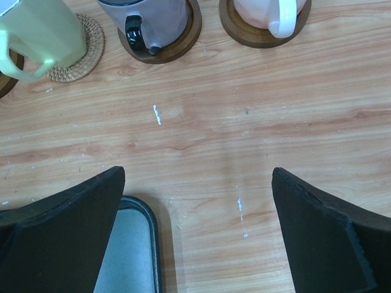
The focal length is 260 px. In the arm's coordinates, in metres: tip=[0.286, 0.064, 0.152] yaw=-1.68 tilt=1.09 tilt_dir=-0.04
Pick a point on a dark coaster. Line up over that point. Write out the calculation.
Dark coaster: at (180, 41)
Going straight down, the gripper lands at: (218, 185)
Gap right in the image ~ -0.043 m
Gap up in the image ~ 0.173 m
Image right, in the arm's axes = (cos(yaw), sin(yaw)) = (cos(-1.68), sin(-1.68)) = (-0.109, -0.994)
Image up, in the arm's axes = (-sin(yaw), cos(yaw)) = (0.994, -0.109)
Move = gap right * image right + gap up * image up = -0.043 * (-0.109, -0.994) + 0.173 * (0.994, -0.109) = (0.177, 0.024) m
New position = tip + move = (0.286, 0.064) + (0.177, 0.024) = (0.463, 0.088) m
Length of the move = sqrt(0.177**2 + 0.024**2) = 0.179 m
Already lined up (within 0.02 m)? 0.179 >= 0.02, so no
